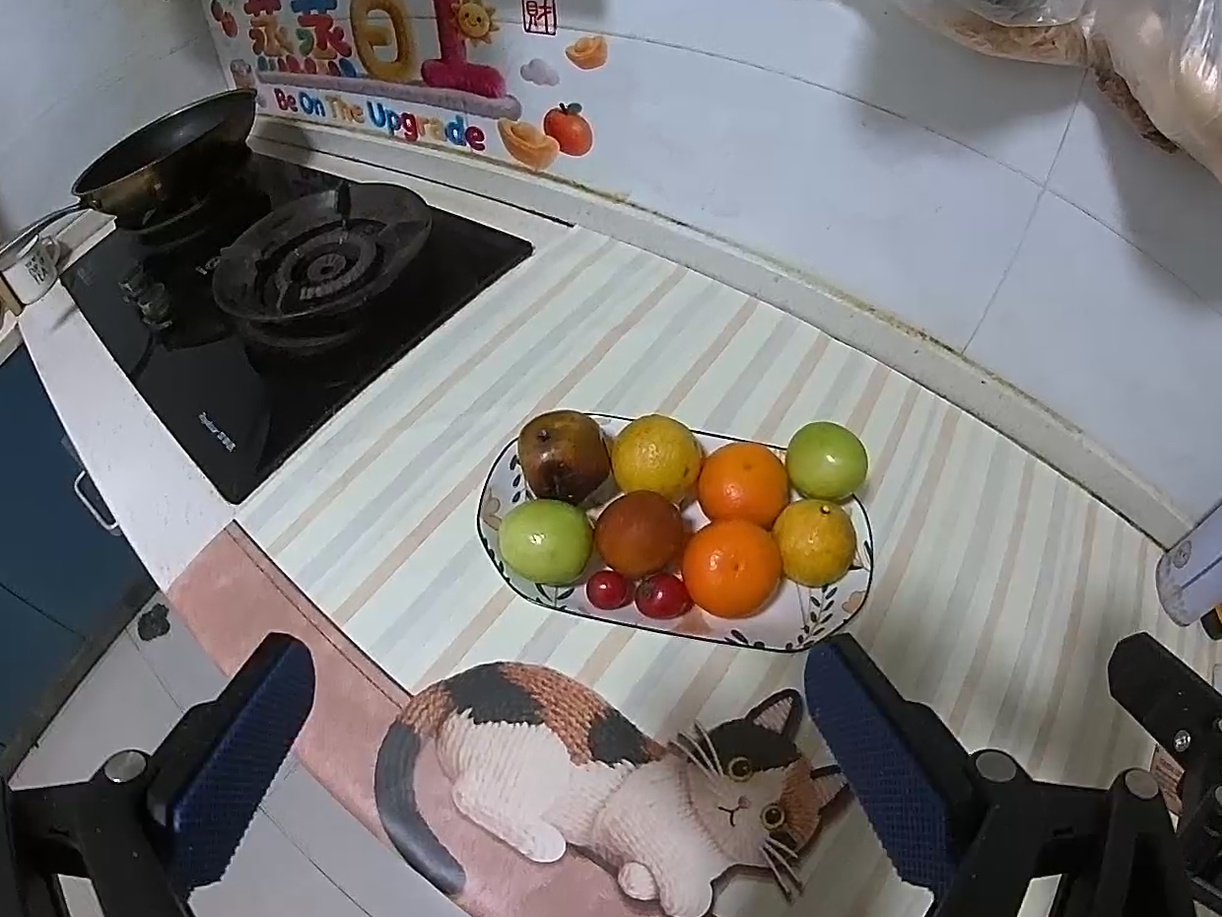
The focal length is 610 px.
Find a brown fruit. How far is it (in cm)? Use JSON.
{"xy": [642, 531], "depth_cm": 35.8}
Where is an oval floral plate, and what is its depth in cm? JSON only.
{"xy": [800, 616], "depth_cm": 37.1}
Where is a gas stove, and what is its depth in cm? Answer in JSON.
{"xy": [247, 305], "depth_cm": 55.2}
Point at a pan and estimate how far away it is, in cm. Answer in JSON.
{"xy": [155, 167], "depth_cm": 58.5}
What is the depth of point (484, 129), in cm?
63.1
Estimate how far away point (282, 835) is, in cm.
93.6
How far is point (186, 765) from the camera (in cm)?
6.8
